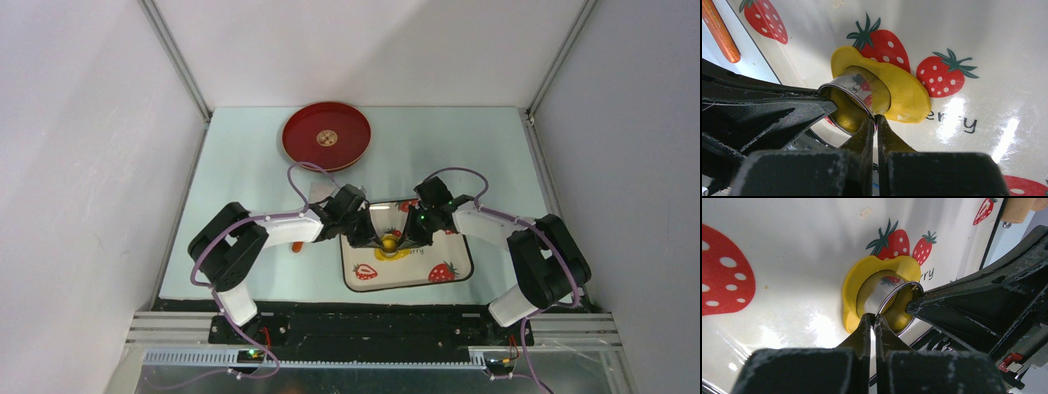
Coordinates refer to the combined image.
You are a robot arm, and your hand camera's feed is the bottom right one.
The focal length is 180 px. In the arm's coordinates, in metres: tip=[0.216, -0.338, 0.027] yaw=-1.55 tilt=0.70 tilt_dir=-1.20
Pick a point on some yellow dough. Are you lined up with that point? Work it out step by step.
Yellow dough: at (849, 296)
Where the gripper would land if it went straight down: (863, 309)
Error right in the picture ≈ -0.009 m
Error up in the picture ≈ 0.015 m
Picture right, in the arm's axes = (cos(yaw), sin(yaw)) = (cos(-1.55), sin(-1.55)) = (0.021, -1.000)
Picture up, in the arm's axes = (-sin(yaw), cos(yaw)) = (1.000, 0.021)
Move = error right * picture right + error up * picture up = -0.009 * (0.021, -1.000) + 0.015 * (1.000, 0.021) = (0.015, 0.009) m
Target = tip + move = (0.216, -0.338) + (0.015, 0.009) = (0.231, -0.329) m
Distance to move = sqrt(0.015^2 + 0.009^2) = 0.017 m
Lined up (within 0.02 m)? 0.017 < 0.02, so yes
